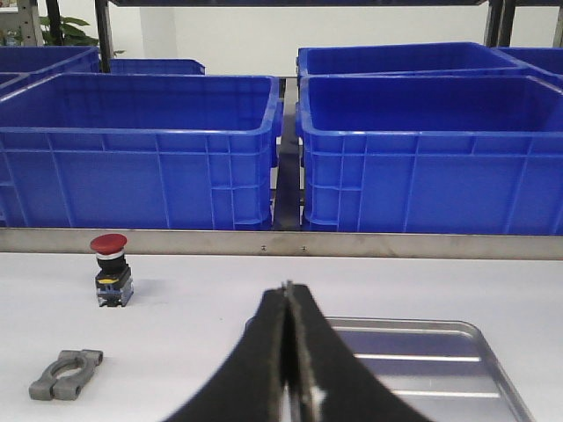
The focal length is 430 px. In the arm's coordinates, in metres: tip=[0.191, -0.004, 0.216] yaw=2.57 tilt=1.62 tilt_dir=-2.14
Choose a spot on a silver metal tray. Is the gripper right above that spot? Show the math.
Silver metal tray: pixel (441, 365)
Spot straight below the gripper: below the image
Error right in the image ≈ 0.135 m
Error up in the image ≈ 0.232 m
Image right, in the arm's axes = (cos(yaw), sin(yaw)) = (cos(2.57), sin(2.57)) = (-0.841, 0.541)
Image up, in the arm's axes = (-sin(yaw), cos(yaw)) = (-0.541, -0.841)
Move = error right × image right + error up × image up = 0.135 × (-0.841, 0.541) + 0.232 × (-0.541, -0.841) = (-0.239, -0.122) m
Goal = tip + move = (0.191, -0.004) + (-0.239, -0.122) = (-0.048, -0.126) m
Length of the move = √((-0.239)² + (-0.122)²) = 0.268 m
Lined up (within 0.02 m)? 0.268 ≥ 0.02, so no
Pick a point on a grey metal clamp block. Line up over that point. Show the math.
Grey metal clamp block: pixel (49, 387)
Spot straight below the gripper: below the image
Error right in the image ≈ -0.200 m
Error up in the image ≈ 0.192 m
Image right, in the arm's axes = (cos(yaw), sin(yaw)) = (cos(2.57), sin(2.57)) = (-0.841, 0.541)
Image up, in the arm's axes = (-sin(yaw), cos(yaw)) = (-0.541, -0.841)
Move = error right × image right + error up × image up = -0.200 × (-0.841, 0.541) + 0.192 × (-0.541, -0.841) = (0.064, -0.270) m
Goal = tip + move = (0.191, -0.004) + (0.064, -0.270) = (0.255, -0.274) m
Length of the move = √(0.064² + (-0.270)²) = 0.277 m
Lined up before the move (within 0.02 m)? 0.277 ≥ 0.02, so no
